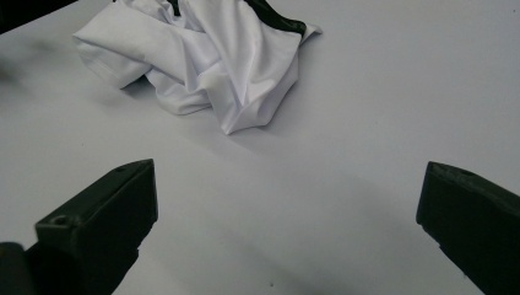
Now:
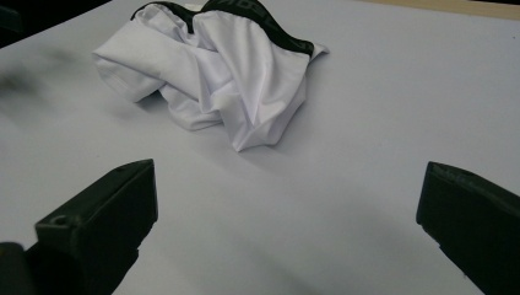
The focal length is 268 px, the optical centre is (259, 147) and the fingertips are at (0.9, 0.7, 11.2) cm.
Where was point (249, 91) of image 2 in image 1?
[238, 70]
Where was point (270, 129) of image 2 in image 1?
[260, 109]
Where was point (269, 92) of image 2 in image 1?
[258, 71]
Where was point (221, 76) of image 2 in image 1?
[208, 57]
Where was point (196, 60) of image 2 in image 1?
[182, 41]
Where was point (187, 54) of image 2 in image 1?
[171, 35]
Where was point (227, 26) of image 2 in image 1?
[213, 4]
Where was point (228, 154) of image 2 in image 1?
[218, 138]
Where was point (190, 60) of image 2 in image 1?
[175, 41]
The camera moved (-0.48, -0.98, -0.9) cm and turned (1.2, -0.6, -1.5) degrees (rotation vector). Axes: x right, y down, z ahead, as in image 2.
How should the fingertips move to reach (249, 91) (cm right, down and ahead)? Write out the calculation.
Match in image 1: (238, 70)
Lens distortion: small
Without the rotation = (238, 70) rotated by (-1.2, 0.6, 1.5) degrees = (243, 76)
Disparity in y = 76 - 91 = -15 px
Pixels from centre = 76 - 147 = -71 px
Depth = (focal length * move down - pixels from centre * move ahead) / disparity = (268 * (-0.98) - (-71) * (-0.9)) / (-15) = (-262.64 - 63.9) / (-15) = -326.54 / (-15) = 21.8 cm
Right of the camera = (x - centre x) * depth / focal length = (249 - 259) * 21.8 / 268 = -0.8 cm
Down from the camera = (y - centre y) * depth / focal length = (91 - 147) * 21.8 / 268 = -4.6 cm
From the fingertips = (right, down, depth) - fingertips = (-0.8, -4.6, 21.8) - (0.9, 0.7, 11.2) = (-1.7, -5.3, 10.6) cm
Between the fingers? no
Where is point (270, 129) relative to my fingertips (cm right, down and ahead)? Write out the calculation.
Match in image 1: (260, 109)
Lens distortion: small
Without the rotation = (260, 109) rotated by (-1.2, 0.6, 1.5) degrees = (264, 115)
Disparity in y = 115 - 129 = -14 px
Pixels from centre = 115 - 147 = -32 px
Depth = (focal length * move down - pixels from centre * move ahead) / disparity = (268 * (-0.98) - (-32) * (-0.9)) / (-14) = (-262.64 - 28.8) / (-14) = -291.44 / (-14) = 20.8 cm
Right of the camera = (x - centre x) * depth / focal length = (270 - 259) * 20.8 / 268 = 0.9 cm
Down from the camera = (y - centre y) * depth / focal length = (129 - 147) * 20.8 / 268 = -1.4 cm
From the fingertips = (right, down, depth) - fingertips = (0.9, -1.4, 20.8) - (0.9, 0.7, 11.2) = (0.0, -2.1, 9.6) cm
Between the fingers? no
